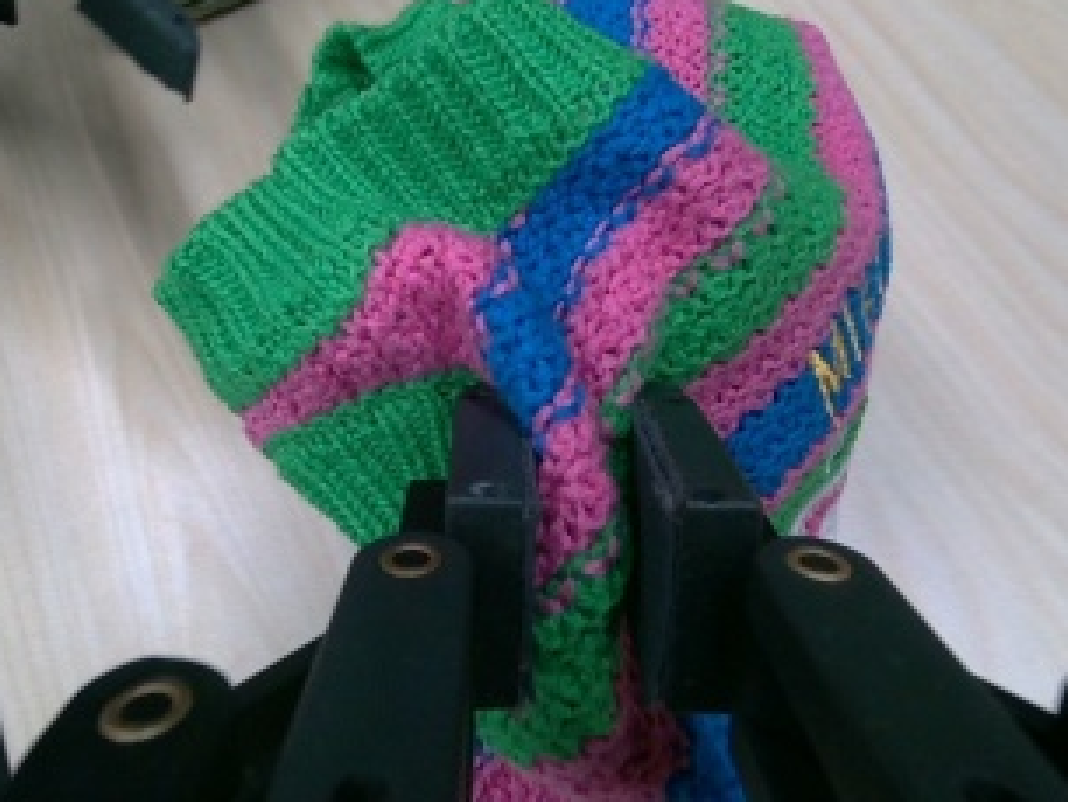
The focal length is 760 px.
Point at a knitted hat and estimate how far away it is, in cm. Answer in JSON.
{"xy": [562, 211], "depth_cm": 10.3}
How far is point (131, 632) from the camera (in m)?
0.229
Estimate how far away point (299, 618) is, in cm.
22.6
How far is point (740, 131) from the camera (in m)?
0.127
